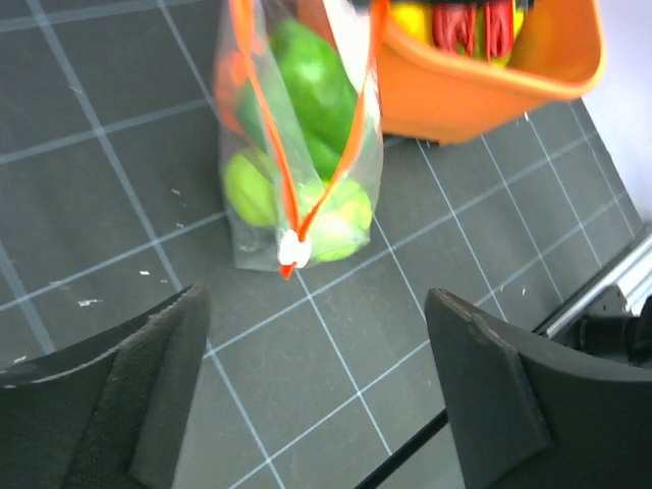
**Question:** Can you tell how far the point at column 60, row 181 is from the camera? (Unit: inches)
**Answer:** Roughly 12.9 inches.

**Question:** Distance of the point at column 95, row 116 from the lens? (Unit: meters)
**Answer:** I'd estimate 0.347 meters.

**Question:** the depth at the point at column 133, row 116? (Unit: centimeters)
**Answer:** Its depth is about 36.0 centimeters.

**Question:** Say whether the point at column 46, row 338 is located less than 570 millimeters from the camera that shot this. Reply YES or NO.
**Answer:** YES

